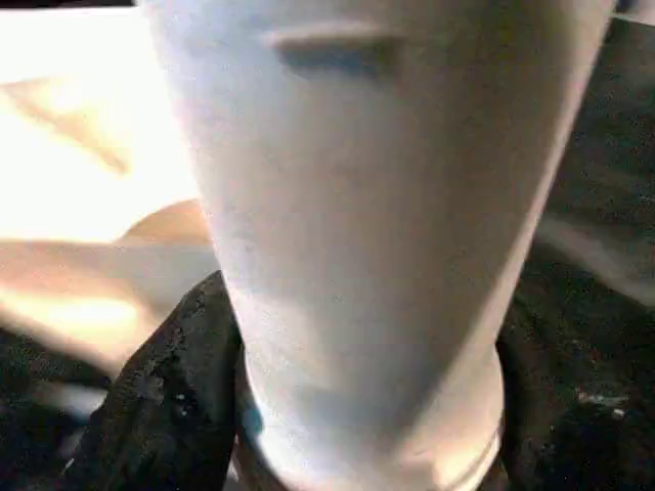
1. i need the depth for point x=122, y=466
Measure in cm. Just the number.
5.7
